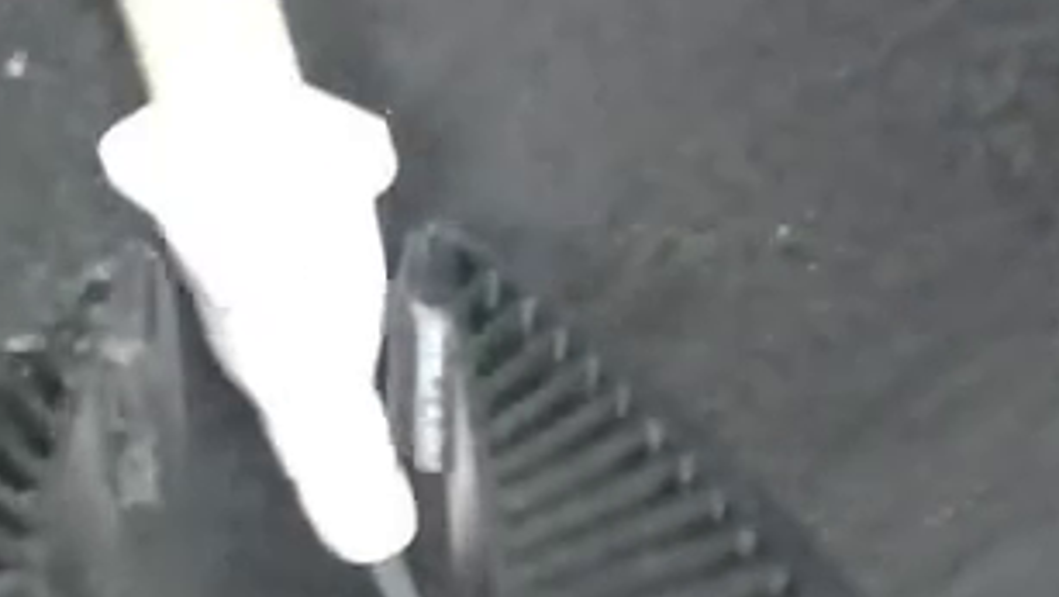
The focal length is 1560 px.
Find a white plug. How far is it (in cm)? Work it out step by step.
Position in the image: (256, 174)
Endpoints: (187, 284), (395, 162)
Apparent size = sqrt((395 - 187)^2 + (284 - 162)^2) = 241 px
True size: about 1.9 cm
Depth = focal length * true size / apparent size = 1560 * 1.9 / 241 = 12.3 cm
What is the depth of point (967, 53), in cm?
13.5
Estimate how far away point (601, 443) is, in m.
0.10
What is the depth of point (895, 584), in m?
0.15
